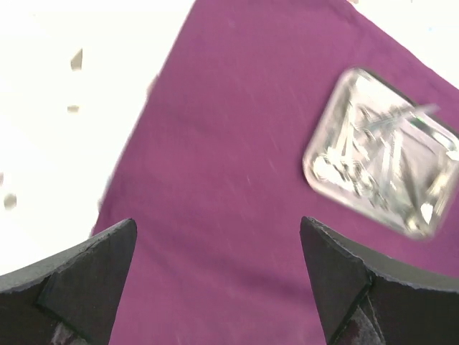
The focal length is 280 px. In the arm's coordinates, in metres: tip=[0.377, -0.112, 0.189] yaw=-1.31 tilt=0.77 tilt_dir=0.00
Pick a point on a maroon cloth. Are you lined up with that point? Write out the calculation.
Maroon cloth: at (212, 187)
Going straight down, the gripper lands at: (186, 180)
Error right in the picture ≈ 0.030 m
Error up in the picture ≈ -0.009 m
Picture right, in the arm's axes = (cos(yaw), sin(yaw)) = (cos(-1.31), sin(-1.31)) = (0.258, -0.966)
Picture up, in the arm's axes = (-sin(yaw), cos(yaw)) = (0.966, 0.258)
Move = error right * picture right + error up * picture up = 0.030 * (0.258, -0.966) + (-0.009) * (0.966, 0.258) = (-0.001, -0.031) m
Goal = tip + move = (0.377, -0.112) + (-0.001, -0.031) = (0.376, -0.143) m
Distance to move = sqrt((-0.001)^2 + (-0.031)^2) = 0.031 m
Lined up (within 0.02 m)? 0.031 >= 0.02, so no
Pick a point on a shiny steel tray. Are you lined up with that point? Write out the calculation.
Shiny steel tray: at (380, 156)
Going straight down, the gripper lands at: (186, 180)
Error right in the picture ≈ 0.261 m
Error up in the picture ≈ 0.027 m
Picture right, in the arm's axes = (cos(yaw), sin(yaw)) = (cos(-1.31), sin(-1.31)) = (0.258, -0.966)
Picture up, in the arm's axes = (-sin(yaw), cos(yaw)) = (0.966, 0.258)
Move = error right * picture right + error up * picture up = 0.261 * (0.258, -0.966) + 0.027 * (0.966, 0.258) = (0.093, -0.245) m
Goal = tip + move = (0.377, -0.112) + (0.093, -0.245) = (0.470, -0.357) m
Distance to move = sqrt(0.093^2 + (-0.245)^2) = 0.262 m
Lined up (within 0.02 m)? 0.262 >= 0.02, so no
